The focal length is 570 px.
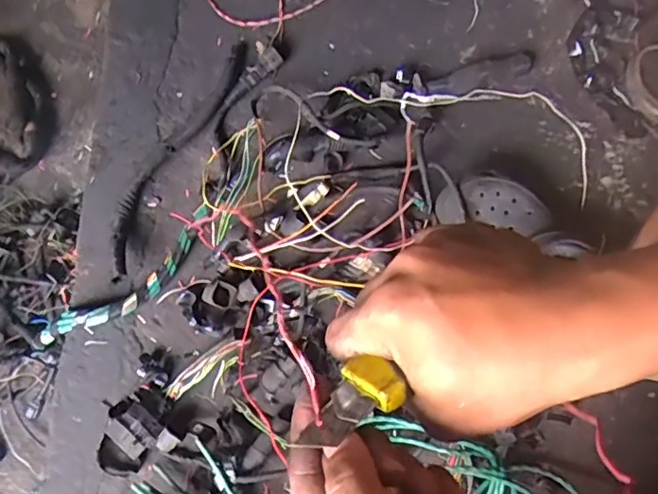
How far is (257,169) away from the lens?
0.82 meters

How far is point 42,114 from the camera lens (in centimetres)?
108.7

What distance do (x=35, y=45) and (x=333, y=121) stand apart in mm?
654

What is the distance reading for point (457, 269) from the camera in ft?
0.78

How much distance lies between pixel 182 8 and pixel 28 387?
2.444ft

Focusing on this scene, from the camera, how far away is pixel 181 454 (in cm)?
75.0

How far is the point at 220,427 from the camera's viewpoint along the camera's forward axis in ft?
2.43

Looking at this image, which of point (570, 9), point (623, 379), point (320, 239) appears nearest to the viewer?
point (623, 379)

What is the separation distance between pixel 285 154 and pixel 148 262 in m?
0.25

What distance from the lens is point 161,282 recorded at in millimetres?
798

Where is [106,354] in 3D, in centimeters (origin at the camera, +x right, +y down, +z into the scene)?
(-30.6, 14.7, 78.5)

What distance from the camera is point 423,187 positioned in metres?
0.81

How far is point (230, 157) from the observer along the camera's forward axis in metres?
0.86

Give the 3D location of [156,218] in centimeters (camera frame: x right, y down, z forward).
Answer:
(-25.2, -4.2, 83.6)

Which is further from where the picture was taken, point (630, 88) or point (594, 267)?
point (630, 88)

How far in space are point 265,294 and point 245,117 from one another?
284 millimetres

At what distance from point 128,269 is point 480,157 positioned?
54.5cm

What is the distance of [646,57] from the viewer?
0.81 metres

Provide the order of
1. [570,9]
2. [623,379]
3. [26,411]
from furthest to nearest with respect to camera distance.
[26,411] > [570,9] > [623,379]

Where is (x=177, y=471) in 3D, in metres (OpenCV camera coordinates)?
(-0.198, 0.293, 0.746)

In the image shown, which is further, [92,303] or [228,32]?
[228,32]

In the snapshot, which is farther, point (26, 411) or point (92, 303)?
point (26, 411)

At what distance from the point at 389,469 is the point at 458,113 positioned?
714 millimetres
